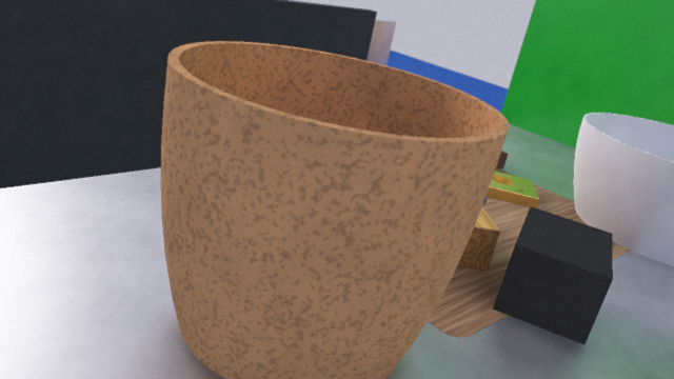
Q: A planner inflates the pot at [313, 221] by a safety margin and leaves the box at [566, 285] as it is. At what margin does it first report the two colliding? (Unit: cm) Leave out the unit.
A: 6.8
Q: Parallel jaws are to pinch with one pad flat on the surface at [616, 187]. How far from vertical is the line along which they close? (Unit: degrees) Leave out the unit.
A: 78
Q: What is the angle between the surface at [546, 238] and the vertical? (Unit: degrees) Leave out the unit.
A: 90
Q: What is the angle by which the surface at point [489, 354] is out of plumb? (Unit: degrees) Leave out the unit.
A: 90
